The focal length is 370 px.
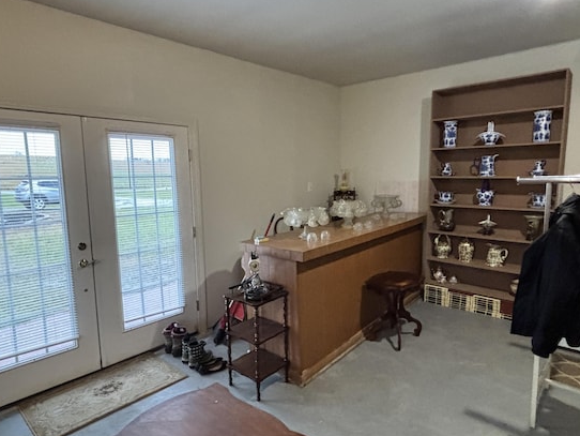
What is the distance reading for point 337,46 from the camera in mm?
3389

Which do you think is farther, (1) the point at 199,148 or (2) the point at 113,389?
(1) the point at 199,148

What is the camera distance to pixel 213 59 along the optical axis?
3.43 metres

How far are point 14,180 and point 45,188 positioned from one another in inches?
7.2

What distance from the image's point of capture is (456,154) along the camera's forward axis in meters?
4.23

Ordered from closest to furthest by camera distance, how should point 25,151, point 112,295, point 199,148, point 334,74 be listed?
point 25,151 < point 112,295 < point 199,148 < point 334,74

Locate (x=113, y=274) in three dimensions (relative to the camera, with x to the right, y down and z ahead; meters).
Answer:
(-1.38, 0.45, 2.83)

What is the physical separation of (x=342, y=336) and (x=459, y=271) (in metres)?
1.99

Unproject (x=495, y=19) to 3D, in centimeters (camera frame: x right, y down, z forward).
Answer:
(157, -151, 291)

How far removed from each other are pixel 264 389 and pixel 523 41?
371cm

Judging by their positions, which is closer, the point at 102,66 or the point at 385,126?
the point at 102,66

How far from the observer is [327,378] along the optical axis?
271cm

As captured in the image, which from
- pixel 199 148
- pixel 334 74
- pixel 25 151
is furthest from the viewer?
pixel 334 74

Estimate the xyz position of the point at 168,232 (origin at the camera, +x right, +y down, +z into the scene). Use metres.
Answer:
(-1.05, 0.13, 3.15)

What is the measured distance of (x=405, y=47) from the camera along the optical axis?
347cm

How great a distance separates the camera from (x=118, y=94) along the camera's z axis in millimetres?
2798

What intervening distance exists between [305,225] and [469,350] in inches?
68.1

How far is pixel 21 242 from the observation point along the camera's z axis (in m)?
2.34

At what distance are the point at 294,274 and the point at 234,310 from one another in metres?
0.98

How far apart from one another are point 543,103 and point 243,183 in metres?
3.02

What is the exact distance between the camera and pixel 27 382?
243 centimetres

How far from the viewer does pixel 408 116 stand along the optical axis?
4461 mm

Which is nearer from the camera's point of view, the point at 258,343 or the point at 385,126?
the point at 258,343
